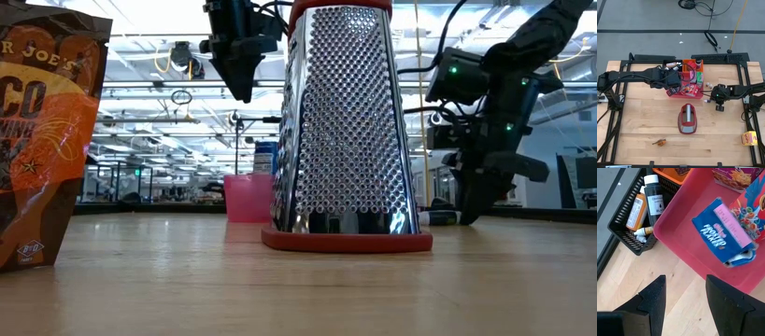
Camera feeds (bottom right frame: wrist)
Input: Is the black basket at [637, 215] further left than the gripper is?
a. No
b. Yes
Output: b. Yes
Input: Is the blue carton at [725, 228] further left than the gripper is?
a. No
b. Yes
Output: a. No
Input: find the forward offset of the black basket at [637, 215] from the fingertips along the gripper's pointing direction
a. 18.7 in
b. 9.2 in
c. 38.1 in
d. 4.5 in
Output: b. 9.2 in
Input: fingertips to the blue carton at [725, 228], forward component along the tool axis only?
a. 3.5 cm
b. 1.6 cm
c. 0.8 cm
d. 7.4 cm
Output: d. 7.4 cm
